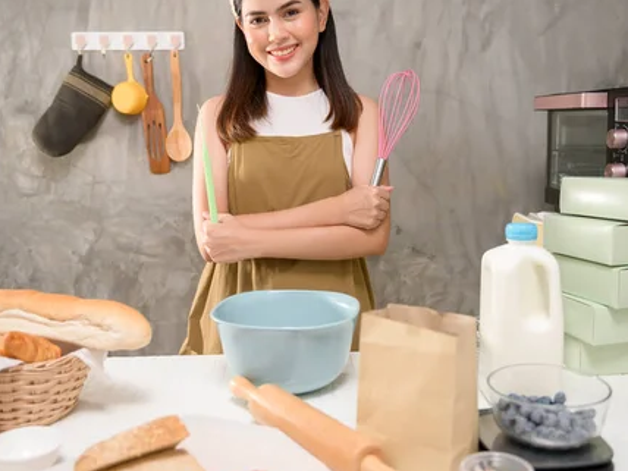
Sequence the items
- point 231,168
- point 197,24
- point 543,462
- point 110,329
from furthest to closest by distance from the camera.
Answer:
point 197,24 → point 231,168 → point 110,329 → point 543,462

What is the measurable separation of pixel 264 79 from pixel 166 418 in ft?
3.71

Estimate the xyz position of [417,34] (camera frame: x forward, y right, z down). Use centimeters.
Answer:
(246, 36, -69)

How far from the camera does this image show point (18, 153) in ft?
8.18

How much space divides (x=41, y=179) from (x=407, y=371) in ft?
6.73

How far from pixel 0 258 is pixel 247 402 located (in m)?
1.84

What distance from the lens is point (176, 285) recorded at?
8.32 feet

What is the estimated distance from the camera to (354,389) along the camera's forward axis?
106cm

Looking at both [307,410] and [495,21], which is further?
[495,21]

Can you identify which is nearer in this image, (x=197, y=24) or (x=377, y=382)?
(x=377, y=382)

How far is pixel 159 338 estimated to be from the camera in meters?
2.57

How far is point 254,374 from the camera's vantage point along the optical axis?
1009 millimetres

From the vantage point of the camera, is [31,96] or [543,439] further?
[31,96]

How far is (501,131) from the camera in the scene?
252 cm

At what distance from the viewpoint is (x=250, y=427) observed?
0.87m

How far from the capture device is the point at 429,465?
77 cm

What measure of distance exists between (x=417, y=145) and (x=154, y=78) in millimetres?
933

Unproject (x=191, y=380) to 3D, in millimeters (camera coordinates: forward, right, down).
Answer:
(1106, -187, 222)

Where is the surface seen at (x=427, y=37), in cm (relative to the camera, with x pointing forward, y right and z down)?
(247, 39, -69)

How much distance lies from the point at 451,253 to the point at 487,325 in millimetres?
1575

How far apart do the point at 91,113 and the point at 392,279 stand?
1182mm

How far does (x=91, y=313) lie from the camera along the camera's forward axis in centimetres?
98

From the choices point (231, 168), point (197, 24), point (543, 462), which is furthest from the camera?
point (197, 24)
